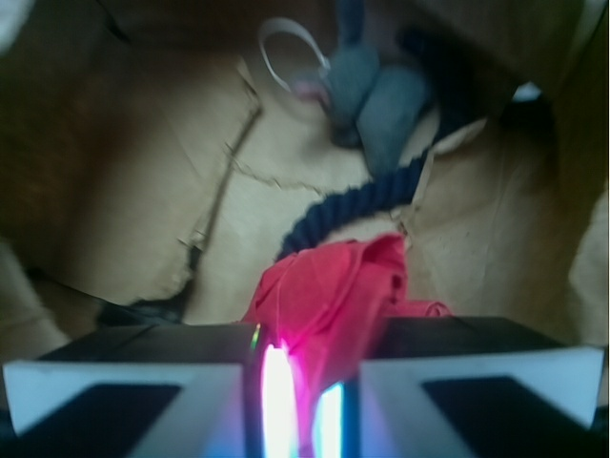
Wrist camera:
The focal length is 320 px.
| grey mouse pixel | x=376, y=91 |
